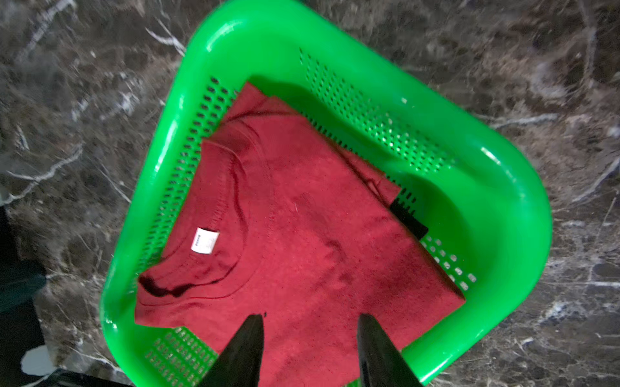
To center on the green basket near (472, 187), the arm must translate right.
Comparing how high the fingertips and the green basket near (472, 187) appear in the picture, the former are lower.
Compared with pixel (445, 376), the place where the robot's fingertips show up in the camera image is higher.
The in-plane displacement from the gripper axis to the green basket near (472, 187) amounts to 11.2 centimeters to the right and 2.7 centimeters up.
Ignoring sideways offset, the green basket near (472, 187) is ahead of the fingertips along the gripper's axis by 7.4 centimeters.
